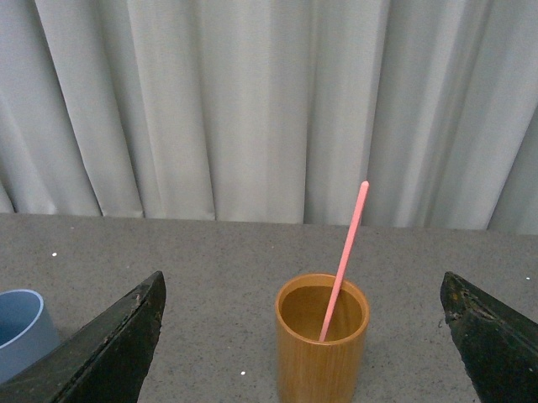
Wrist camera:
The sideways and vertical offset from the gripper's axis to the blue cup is 23.1 cm left and 18.8 cm down.
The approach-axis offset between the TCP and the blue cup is 12.8 cm.
